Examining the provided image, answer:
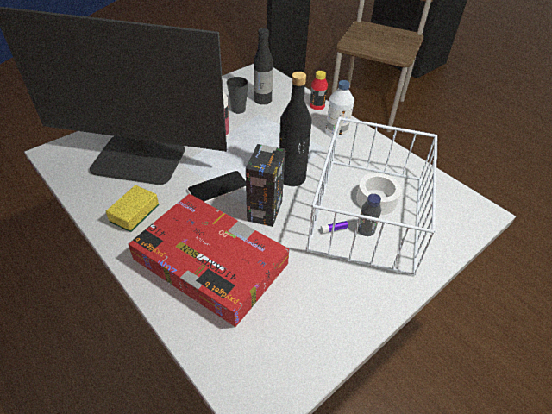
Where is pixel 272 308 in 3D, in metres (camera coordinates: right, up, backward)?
(-0.006, -0.208, -0.896)

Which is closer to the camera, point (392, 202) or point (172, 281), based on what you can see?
point (172, 281)

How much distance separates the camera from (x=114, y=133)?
3.759 ft

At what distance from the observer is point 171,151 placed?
121.9 cm

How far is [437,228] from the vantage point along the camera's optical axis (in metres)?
1.060

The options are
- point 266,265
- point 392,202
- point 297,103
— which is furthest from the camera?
point 392,202

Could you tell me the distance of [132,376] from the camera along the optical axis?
63.11 inches

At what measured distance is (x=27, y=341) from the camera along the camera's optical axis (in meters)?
1.688

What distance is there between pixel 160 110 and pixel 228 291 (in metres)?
0.490

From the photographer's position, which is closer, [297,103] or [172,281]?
[172,281]

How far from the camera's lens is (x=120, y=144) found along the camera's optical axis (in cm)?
123.4

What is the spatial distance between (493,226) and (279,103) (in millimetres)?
739

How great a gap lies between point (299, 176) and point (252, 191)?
7.53 inches

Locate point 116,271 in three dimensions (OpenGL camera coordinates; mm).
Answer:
(-346, -139, -949)

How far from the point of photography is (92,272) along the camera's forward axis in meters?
1.915

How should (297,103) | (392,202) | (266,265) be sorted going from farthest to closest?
(392,202)
(297,103)
(266,265)

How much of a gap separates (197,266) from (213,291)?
2.69 inches

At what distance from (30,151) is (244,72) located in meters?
0.730

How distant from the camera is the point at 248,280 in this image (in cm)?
87.4

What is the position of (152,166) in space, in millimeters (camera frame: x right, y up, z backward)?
(-331, 107, -1172)

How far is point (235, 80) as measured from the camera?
1344 mm

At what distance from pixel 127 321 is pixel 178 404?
0.411 metres
